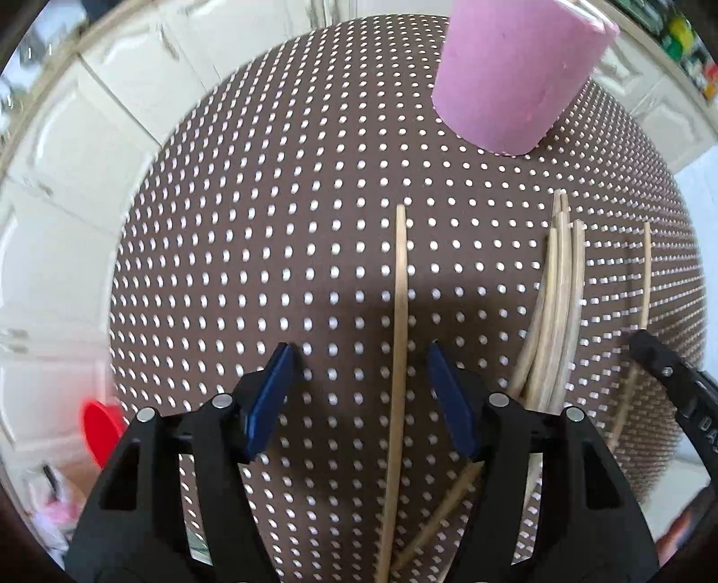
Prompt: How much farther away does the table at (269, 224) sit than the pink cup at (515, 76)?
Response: 1.8 inches

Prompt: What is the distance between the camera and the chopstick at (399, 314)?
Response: 4.6 inches

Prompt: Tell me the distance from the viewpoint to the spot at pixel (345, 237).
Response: 4.9 inches

